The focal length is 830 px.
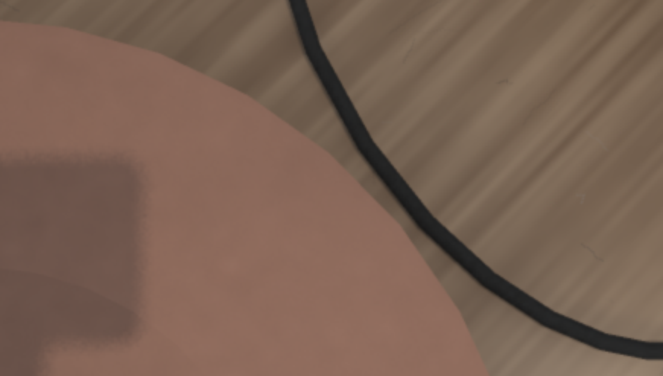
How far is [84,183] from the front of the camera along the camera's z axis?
0.654ft

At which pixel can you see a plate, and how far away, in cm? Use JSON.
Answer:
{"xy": [72, 344], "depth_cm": 19.8}

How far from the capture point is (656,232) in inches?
8.05

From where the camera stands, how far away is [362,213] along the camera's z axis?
0.18 metres

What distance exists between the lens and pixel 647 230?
20.5cm

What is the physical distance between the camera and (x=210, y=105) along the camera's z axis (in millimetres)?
192

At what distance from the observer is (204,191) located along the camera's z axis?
0.637 ft
